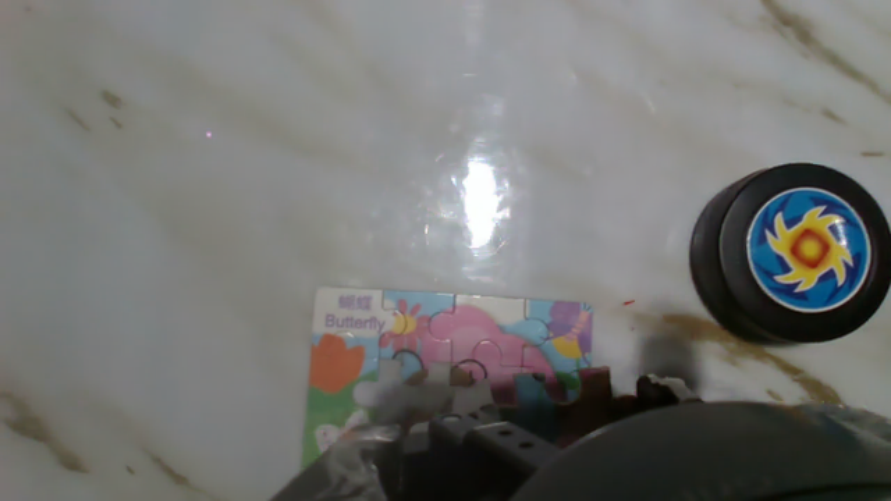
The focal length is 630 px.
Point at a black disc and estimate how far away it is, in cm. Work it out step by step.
Pixel: (790, 258)
Edge pixels: (790, 164), (790, 341)
Size in the image = 341 - 164 = 177 px
Physical size ~ 7.1 cm
Depth = focal length * physical size / size in the image = 630 * 7.1 / 177 = 25.3 cm
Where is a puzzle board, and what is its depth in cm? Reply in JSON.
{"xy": [387, 333], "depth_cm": 27.2}
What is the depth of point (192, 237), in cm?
27.4
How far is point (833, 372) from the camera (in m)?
0.279
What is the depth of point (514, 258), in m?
0.277
